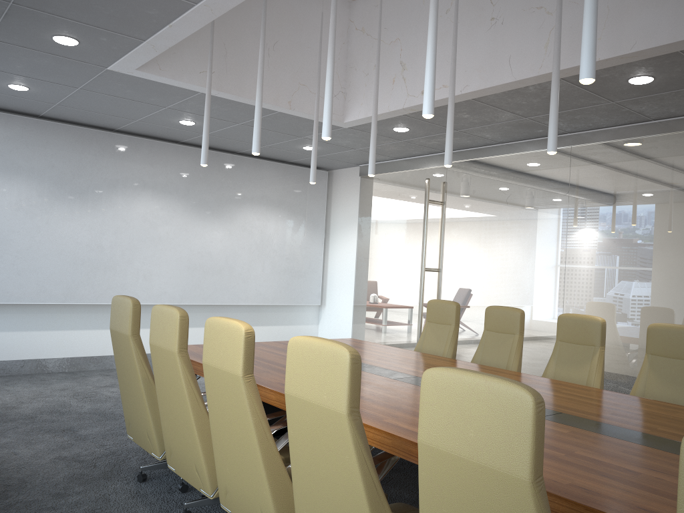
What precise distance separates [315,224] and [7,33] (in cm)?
643

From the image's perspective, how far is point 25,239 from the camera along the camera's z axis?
7.84m

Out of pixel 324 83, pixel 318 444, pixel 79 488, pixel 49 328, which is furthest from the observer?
pixel 49 328

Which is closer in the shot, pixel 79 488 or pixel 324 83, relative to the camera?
pixel 79 488

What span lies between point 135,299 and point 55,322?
487 centimetres

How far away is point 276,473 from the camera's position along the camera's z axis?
2948 mm

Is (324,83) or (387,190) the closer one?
(324,83)

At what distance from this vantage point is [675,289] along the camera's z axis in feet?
20.6

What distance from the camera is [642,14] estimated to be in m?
4.54

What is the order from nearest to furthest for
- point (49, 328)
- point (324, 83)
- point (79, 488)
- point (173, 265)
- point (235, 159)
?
point (79, 488) < point (324, 83) < point (49, 328) < point (173, 265) < point (235, 159)

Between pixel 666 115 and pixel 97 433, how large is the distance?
659 centimetres

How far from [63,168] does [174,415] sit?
5634mm

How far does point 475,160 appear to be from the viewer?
845 cm

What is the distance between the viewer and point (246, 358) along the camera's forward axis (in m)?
2.91

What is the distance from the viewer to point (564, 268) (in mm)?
7292

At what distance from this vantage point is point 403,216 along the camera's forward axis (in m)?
9.53

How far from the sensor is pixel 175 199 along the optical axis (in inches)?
359

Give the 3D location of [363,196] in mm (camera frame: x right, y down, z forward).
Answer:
(378, -1041, 10316)

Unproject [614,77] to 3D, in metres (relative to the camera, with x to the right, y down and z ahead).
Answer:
(2.39, -1.57, 5.19)

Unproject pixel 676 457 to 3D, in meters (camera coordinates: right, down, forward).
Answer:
(1.58, 0.95, 2.80)

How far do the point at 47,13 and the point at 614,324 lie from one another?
20.9 ft

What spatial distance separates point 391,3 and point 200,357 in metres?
4.53

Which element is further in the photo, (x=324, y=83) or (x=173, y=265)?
(x=173, y=265)
